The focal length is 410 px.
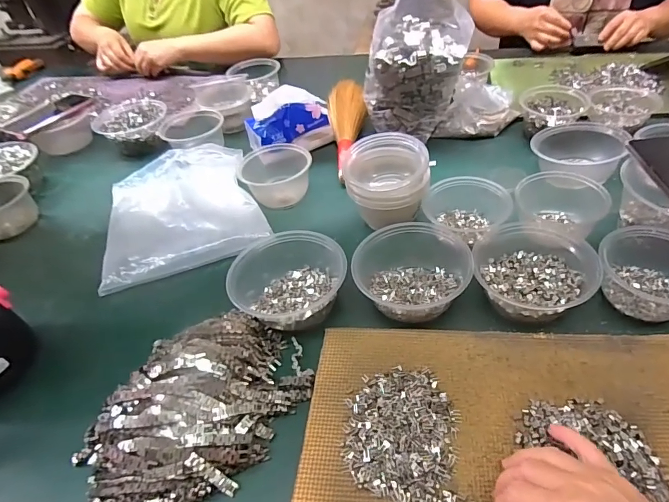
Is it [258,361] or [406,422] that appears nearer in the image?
[406,422]

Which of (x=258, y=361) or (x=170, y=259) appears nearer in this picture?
(x=258, y=361)

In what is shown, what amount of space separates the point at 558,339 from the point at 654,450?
129 mm

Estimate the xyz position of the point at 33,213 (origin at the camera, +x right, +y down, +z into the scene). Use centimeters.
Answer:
(-48.5, -5.8, 73.0)

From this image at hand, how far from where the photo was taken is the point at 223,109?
897 millimetres

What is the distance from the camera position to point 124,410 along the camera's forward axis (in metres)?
0.403

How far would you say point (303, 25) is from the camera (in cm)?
187.6

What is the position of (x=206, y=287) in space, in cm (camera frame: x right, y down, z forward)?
(-16.8, 5.1, 57.2)

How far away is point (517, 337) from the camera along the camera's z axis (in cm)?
42.7

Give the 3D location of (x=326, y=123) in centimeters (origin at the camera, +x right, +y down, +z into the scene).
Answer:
(-0.9, -23.2, 77.3)

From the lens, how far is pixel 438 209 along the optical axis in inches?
23.08

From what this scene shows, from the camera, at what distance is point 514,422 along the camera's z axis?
1.189 feet

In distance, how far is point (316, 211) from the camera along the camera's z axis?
68.8cm

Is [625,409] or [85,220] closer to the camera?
[625,409]

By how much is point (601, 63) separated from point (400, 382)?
0.859 meters

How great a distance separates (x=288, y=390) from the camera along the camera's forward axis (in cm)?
42.6

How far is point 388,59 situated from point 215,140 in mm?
354

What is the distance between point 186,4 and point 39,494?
1.098m

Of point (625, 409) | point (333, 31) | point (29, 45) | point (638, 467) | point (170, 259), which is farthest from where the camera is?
point (333, 31)

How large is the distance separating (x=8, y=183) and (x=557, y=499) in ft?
2.866

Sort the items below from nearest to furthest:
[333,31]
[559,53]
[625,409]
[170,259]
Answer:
[625,409] → [170,259] → [559,53] → [333,31]

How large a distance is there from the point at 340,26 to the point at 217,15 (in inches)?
36.11

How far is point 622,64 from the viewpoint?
81.5 cm
